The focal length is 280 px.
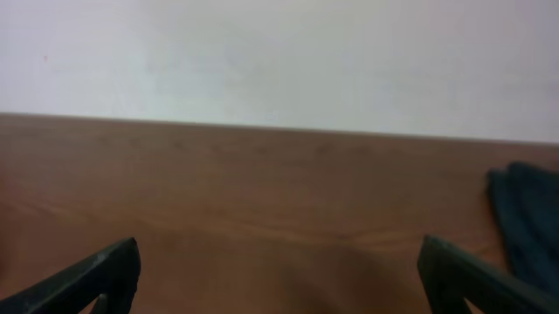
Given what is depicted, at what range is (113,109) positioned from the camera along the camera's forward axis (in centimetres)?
76.8

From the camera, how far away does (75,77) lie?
0.732 metres

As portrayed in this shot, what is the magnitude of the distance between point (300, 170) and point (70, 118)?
668mm

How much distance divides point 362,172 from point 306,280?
0.263 meters

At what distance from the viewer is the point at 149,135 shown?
68.8cm

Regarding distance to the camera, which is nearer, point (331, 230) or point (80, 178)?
point (331, 230)

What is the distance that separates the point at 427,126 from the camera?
65.4 centimetres

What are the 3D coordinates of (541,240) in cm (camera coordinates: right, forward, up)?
(35.1, 37.3, -11.2)

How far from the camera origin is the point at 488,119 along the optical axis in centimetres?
62.3

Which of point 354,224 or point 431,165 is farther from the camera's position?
point 431,165

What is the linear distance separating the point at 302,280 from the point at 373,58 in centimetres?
46.3

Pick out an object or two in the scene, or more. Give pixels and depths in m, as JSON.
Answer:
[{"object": "blue garment", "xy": [532, 222], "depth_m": 0.399}]

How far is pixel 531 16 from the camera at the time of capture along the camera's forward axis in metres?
0.510

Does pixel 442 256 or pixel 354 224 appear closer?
pixel 442 256

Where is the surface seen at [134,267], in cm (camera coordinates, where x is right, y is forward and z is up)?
(-4.7, 9.3, -3.7)

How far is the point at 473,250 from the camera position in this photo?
399 mm

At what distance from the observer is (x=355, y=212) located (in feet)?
1.532

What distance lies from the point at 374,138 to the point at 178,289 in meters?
0.512
